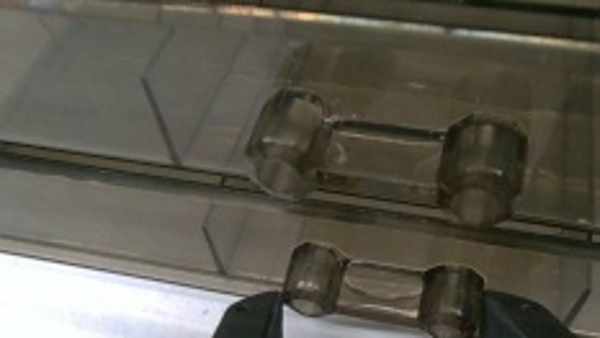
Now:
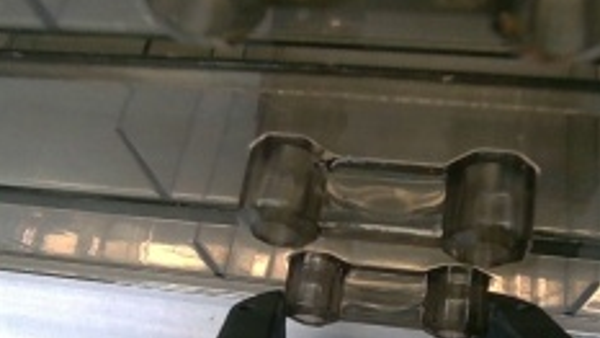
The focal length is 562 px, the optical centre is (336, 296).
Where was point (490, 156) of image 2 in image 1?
[485, 118]
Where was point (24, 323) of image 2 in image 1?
[21, 304]
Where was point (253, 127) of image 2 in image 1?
[269, 82]
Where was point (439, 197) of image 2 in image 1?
[435, 161]
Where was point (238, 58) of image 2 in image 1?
[261, 3]
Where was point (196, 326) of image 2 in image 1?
[189, 318]
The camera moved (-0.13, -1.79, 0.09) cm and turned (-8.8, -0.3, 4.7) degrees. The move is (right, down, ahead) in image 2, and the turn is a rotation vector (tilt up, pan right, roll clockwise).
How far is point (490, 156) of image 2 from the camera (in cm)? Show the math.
Match in image 1: (485, 118)
Lens distortion: small
Without the rotation = (485, 118) rotated by (8.8, 0.3, -4.7) degrees = (478, 4)
Disparity in y = 4 - 156 = -152 px
Pixels from centre = 4 - 296 = -292 px
Depth = (focal length * move down - pixels from centre * move ahead) / disparity = (562 * (-1.79) - (-292) * 0.09) / (-152) = (-1005.98 - (-26.28)) / (-152) = -979.7 / (-152) = 6.4 cm
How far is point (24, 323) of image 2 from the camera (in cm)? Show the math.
Match in image 1: (21, 304)
Lens distortion: small
Without the rotation = (21, 304) rotated by (8.8, 0.3, -4.7) degrees = (21, 243)
Disparity in y = 243 - 323 = -80 px
Pixels from centre = 243 - 296 = -53 px
Depth = (focal length * move down - pixels from centre * move ahead) / disparity = (562 * (-1.79) - (-53) * 0.09) / (-80) = (-1005.98 - (-4.77)) / (-80) = -1001.21 / (-80) = 12.5 cm
